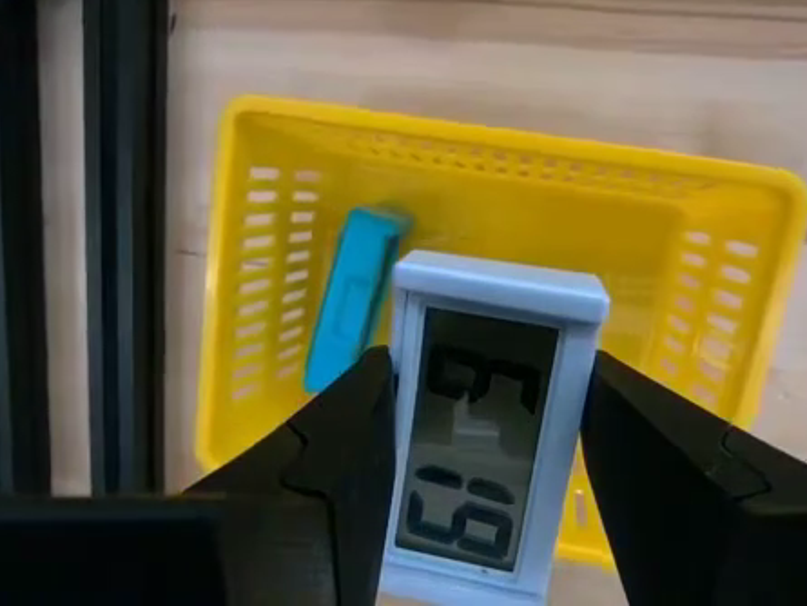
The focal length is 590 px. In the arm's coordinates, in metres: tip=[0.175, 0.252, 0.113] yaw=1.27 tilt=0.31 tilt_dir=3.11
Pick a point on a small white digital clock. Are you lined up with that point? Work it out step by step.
Small white digital clock: at (494, 443)
Going straight down, the gripper lands at: (486, 387)
Error right in the image ≈ 0.001 m
Error up in the image ≈ -0.007 m
Image right, in the arm's axes = (cos(yaw), sin(yaw)) = (cos(1.27), sin(1.27)) = (0.296, 0.955)
Image up, in the arm's axes = (-sin(yaw), cos(yaw)) = (-0.955, 0.296)
Move = error right × image right + error up × image up = 0.001 × (0.296, 0.955) + (-0.007) × (-0.955, 0.296) = (0.007, -0.001) m
Goal = tip + move = (0.175, 0.252) + (0.007, -0.001) = (0.182, 0.251) m
Distance to move = √(0.007² + (-0.001)²) = 0.007 m
Lined up (within 0.02 m)? 0.007 < 0.02, so yes
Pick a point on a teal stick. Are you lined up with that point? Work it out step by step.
Teal stick: at (352, 298)
Going straight down, the gripper lands at: (486, 387)
Error right in the image ≈ -0.042 m
Error up in the image ≈ 0.011 m
Image right, in the arm's axes = (cos(yaw), sin(yaw)) = (cos(1.27), sin(1.27)) = (0.296, 0.955)
Image up, in the arm's axes = (-sin(yaw), cos(yaw)) = (-0.955, 0.296)
Move = error right × image right + error up × image up = -0.042 × (0.296, 0.955) + 0.011 × (-0.955, 0.296) = (-0.023, -0.037) m
Goal = tip + move = (0.175, 0.252) + (-0.023, -0.037) = (0.152, 0.215) m
Distance to move = √((-0.023)² + (-0.037)²) = 0.044 m
Lined up (within 0.02 m)? 0.044 ≥ 0.02, so no
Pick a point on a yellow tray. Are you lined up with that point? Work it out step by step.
Yellow tray: at (757, 298)
Going straight down, the gripper lands at: (486, 387)
Error right in the image ≈ 0.069 m
Error up in the image ≈ 0.013 m
Image right, in the arm's axes = (cos(yaw), sin(yaw)) = (cos(1.27), sin(1.27)) = (0.296, 0.955)
Image up, in the arm's axes = (-sin(yaw), cos(yaw)) = (-0.955, 0.296)
Move = error right × image right + error up × image up = 0.069 × (0.296, 0.955) + 0.013 × (-0.955, 0.296) = (0.008, 0.070) m
Goal = tip + move = (0.175, 0.252) + (0.008, 0.070) = (0.183, 0.322) m
Distance to move = √(0.008² + 0.070²) = 0.070 m
Lined up (within 0.02 m)? 0.070 ≥ 0.02, so no
